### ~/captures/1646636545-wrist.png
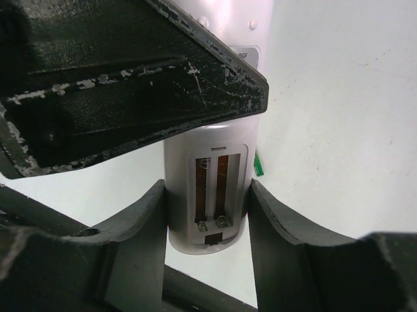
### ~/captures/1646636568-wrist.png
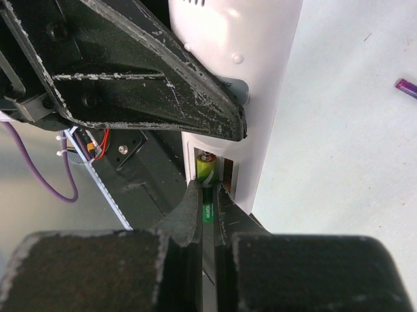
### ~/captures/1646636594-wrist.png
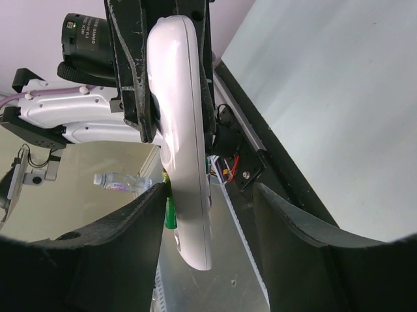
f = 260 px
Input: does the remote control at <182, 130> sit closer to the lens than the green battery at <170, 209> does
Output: yes
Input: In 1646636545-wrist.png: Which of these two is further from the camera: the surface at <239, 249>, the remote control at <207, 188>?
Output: The more distant is the surface at <239, 249>.
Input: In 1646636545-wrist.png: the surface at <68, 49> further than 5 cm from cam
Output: yes
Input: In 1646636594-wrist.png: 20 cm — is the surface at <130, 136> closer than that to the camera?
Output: no
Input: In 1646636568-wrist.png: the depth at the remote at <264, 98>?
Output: 10.0 cm, roughly.
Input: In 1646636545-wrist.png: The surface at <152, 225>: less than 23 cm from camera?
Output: yes
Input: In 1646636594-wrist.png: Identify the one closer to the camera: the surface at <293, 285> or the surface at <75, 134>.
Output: The surface at <293, 285> is the nearer one.
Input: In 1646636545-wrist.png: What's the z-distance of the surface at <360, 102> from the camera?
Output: 38.3 cm.
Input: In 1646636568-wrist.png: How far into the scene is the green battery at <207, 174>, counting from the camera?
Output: It's 13.6 cm away.
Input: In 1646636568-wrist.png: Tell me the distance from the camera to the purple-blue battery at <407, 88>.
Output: Close to 26.2 cm.
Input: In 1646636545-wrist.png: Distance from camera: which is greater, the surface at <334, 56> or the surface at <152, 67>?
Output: The surface at <334, 56> is further away.
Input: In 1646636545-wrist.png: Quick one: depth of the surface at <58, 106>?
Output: 7.5 cm from the camera.
